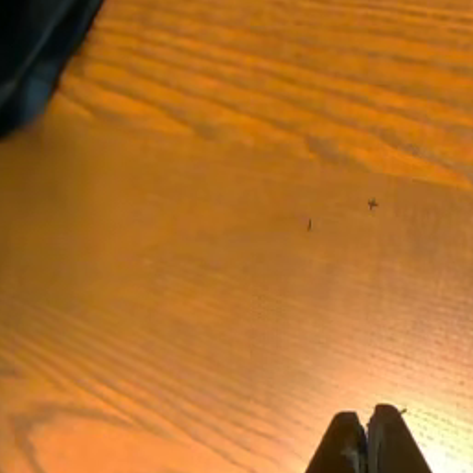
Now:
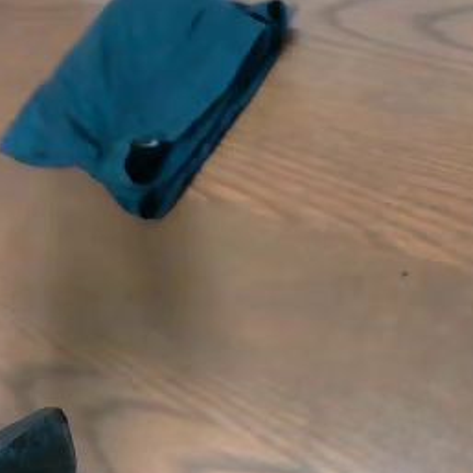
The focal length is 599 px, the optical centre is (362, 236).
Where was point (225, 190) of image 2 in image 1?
[111, 98]
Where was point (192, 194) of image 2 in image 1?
[71, 108]
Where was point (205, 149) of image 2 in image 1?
[72, 36]
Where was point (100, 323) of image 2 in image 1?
[4, 305]
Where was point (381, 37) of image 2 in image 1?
out of view
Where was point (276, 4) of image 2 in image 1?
out of view
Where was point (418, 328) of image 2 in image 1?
[402, 287]
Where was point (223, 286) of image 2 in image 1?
[135, 243]
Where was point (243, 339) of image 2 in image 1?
[173, 318]
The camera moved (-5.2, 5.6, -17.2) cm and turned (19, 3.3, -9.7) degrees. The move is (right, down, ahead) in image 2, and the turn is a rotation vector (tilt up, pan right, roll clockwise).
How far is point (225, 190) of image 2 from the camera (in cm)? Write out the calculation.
Match in image 1: (111, 98)
Lens distortion: small
With the camera's turn undone = (111, 98) rotated by (-19, -3.3, 9.7) degrees = (88, 255)
Parallax in x = 88 - 225 = -137 px
Pixels from centre = 88 - 362 = -274 px
Depth = (focal length * move right - pixels from centre * move ahead) / parallax = (599 * (-5.2) - (-274) * (-17.2)) / (-137) = (-3114.8 - 4712.8) / (-137) = -7827.6 / (-137) = 57.1 cm
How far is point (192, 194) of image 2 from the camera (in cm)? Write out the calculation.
Match in image 1: (71, 108)
Lens distortion: small
With the camera's turn undone = (71, 108) rotated by (-19, -3.3, 9.7) degrees = (45, 257)
Parallax in x = 45 - 192 = -147 px
Pixels from centre = 45 - 362 = -317 px
Depth = (focal length * move right - pixels from centre * move ahead) / parallax = (599 * (-5.2) - (-317) * (-17.2)) / (-147) = (-3114.8 - 5452.4) / (-147) = -8567.2 / (-147) = 58.3 cm
